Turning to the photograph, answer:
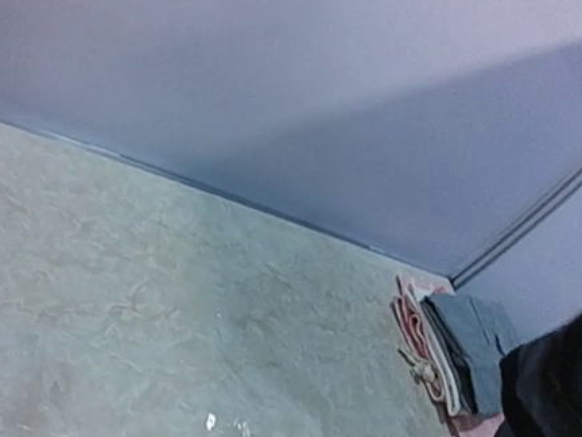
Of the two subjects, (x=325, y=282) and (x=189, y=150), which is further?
(x=325, y=282)

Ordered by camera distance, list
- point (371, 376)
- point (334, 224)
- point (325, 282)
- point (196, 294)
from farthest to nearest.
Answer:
1. point (334, 224)
2. point (325, 282)
3. point (371, 376)
4. point (196, 294)

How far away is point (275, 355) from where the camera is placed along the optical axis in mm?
502

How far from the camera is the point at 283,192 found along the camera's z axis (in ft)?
2.28

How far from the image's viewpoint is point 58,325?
35.8cm

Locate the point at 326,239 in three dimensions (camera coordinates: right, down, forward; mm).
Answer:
(58, 34, 742)

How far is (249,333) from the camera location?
501mm

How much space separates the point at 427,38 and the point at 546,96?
0.28m

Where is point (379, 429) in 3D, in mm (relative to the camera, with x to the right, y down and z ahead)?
(114, 261, 524)

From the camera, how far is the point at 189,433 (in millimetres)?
370

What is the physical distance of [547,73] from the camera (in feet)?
2.09

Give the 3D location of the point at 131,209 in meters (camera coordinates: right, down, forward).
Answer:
(-0.185, -0.011, 0.511)

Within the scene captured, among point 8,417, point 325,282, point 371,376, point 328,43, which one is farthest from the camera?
point 325,282

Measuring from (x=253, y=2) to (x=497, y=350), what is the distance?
651mm

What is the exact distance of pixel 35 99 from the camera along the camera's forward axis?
48.2cm

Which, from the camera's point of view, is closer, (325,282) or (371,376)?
(371,376)

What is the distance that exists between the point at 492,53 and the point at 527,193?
0.38 metres

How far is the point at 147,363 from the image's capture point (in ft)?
1.29

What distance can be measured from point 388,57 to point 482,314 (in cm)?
46.6

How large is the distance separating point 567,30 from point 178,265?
2.163ft

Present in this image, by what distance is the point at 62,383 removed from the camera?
1.068ft

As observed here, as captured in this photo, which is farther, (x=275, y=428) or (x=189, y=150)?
(x=189, y=150)

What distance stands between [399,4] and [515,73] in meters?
0.24
